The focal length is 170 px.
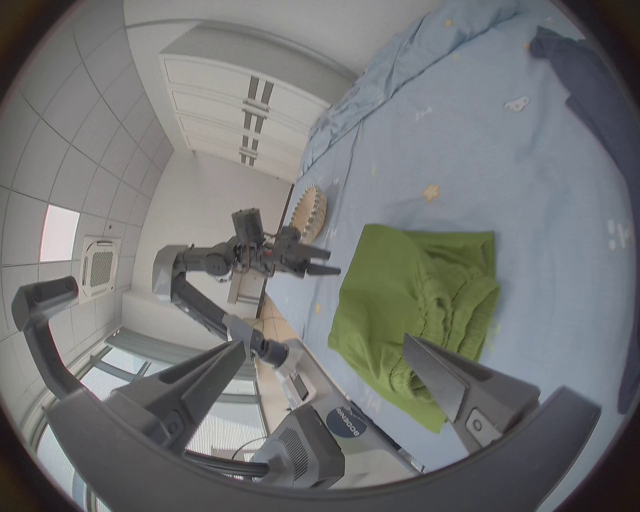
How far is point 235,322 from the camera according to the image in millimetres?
470

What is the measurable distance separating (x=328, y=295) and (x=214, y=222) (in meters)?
3.485

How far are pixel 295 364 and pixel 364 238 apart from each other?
0.431 m

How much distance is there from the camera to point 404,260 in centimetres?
24.9

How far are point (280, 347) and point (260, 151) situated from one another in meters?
2.176

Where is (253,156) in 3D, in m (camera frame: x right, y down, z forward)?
(-0.872, -1.324, 2.011)

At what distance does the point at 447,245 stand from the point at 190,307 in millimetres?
585

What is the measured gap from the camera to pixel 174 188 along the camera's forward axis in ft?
9.067

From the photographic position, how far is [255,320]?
3.289 meters

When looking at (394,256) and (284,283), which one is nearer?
(394,256)

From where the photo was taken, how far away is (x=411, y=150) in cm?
32.7

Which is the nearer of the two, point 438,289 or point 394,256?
point 438,289

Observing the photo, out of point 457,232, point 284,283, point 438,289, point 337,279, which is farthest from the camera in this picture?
point 284,283

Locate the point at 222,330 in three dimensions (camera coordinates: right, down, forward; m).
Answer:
(-0.284, 0.217, 0.445)

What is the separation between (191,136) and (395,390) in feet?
9.309

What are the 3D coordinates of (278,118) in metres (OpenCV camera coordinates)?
(-0.370, -1.257, 1.285)

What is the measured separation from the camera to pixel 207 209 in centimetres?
305.1

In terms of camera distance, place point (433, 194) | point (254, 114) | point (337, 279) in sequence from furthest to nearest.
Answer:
point (254, 114)
point (337, 279)
point (433, 194)

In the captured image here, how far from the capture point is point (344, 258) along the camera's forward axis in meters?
0.464

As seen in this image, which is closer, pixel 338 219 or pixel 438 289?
pixel 438 289

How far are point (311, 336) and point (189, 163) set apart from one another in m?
4.178

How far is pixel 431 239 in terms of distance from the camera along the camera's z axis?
0.792ft

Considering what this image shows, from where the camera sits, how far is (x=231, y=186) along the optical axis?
314.0cm
